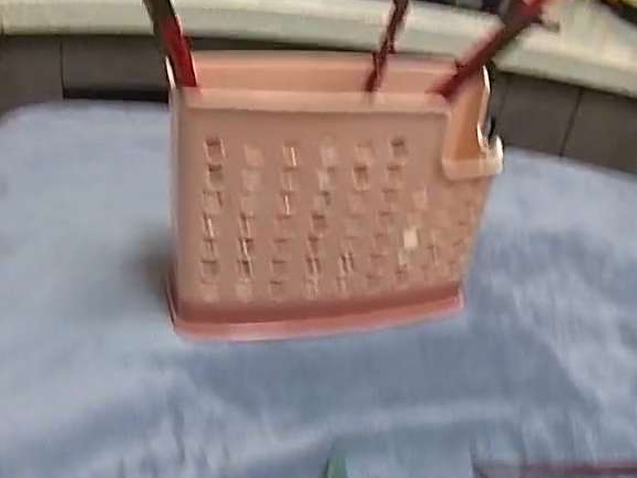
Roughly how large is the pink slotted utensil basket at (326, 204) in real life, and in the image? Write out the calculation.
Real size ~ 16.5 cm
Edge pixels: (335, 331), (337, 53)
Apparent size = sqrt((337 - 335)**2 + (331 - 53)**2) = 278 px
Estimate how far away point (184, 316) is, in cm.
38.8
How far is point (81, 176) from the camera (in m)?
0.502
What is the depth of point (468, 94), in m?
0.400
